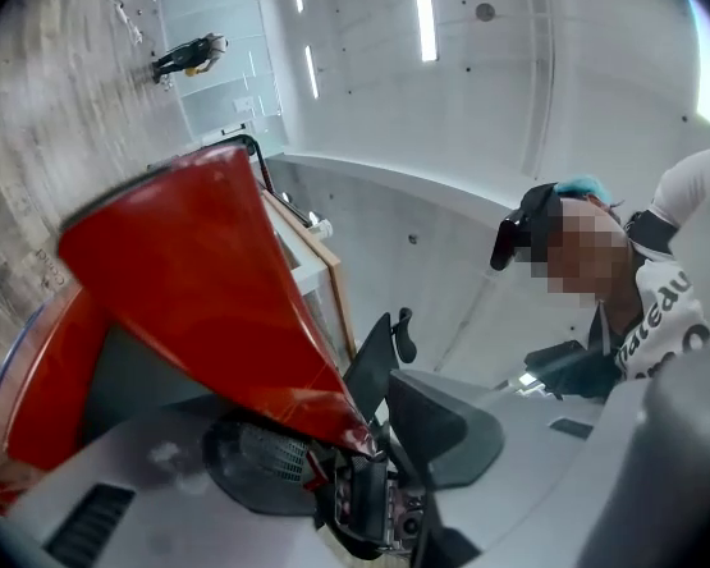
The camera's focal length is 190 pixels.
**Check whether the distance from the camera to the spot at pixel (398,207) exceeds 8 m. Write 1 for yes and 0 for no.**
0

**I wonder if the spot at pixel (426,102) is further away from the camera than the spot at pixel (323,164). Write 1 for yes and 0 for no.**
0

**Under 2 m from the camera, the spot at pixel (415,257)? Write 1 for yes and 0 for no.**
0

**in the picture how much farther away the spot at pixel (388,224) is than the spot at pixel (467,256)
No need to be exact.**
1.3 m

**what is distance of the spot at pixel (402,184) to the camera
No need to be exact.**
1.9 m

